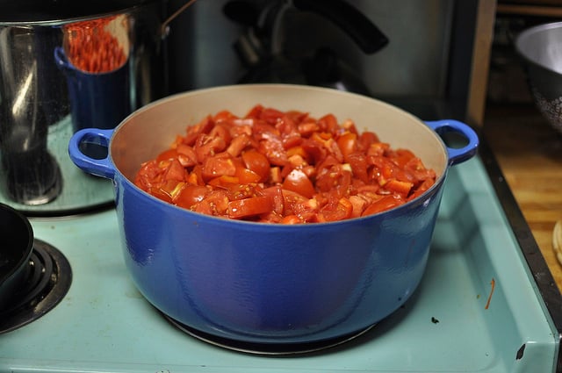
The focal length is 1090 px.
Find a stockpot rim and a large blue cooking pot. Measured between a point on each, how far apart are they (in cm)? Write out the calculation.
Stockpot rim: pixel (279, 225), depth ≈ 88.2 cm
Large blue cooking pot: pixel (262, 253), depth ≈ 89.6 cm
Difference in the image plane ≈ 2.7 cm
Depth difference = 89.6 - 88.2 = 1.4 cm
Total distance = sqrt(difference in the image plane^2 + depth difference^2) = sqrt(2.7^2 + 1.4^2) = 3.0 cm
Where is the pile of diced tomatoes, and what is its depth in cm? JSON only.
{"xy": [282, 168], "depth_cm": 109.2}
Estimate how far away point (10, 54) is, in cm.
105.7
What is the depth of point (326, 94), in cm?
117.3
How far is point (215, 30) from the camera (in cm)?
136.2
